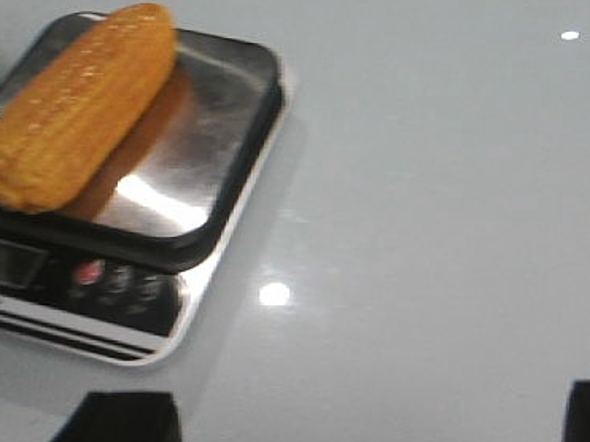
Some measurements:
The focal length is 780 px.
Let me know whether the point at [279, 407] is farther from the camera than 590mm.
No
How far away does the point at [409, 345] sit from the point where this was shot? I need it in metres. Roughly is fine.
0.36m
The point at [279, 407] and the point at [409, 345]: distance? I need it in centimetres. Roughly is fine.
7cm
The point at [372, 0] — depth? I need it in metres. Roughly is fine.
0.52m
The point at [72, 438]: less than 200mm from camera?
Yes
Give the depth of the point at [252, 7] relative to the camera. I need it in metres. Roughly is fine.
0.52m
